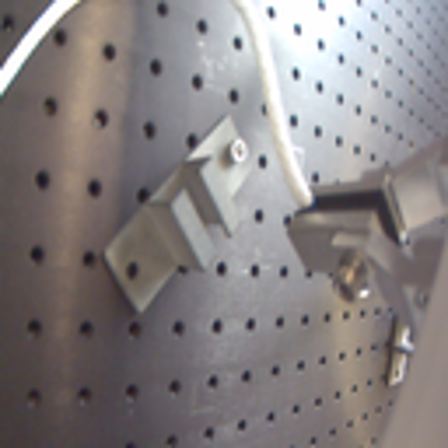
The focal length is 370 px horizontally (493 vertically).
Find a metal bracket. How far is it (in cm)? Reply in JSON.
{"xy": [169, 232], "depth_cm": 17.1}
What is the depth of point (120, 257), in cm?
16.9
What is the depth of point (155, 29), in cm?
17.8
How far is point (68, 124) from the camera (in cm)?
15.4
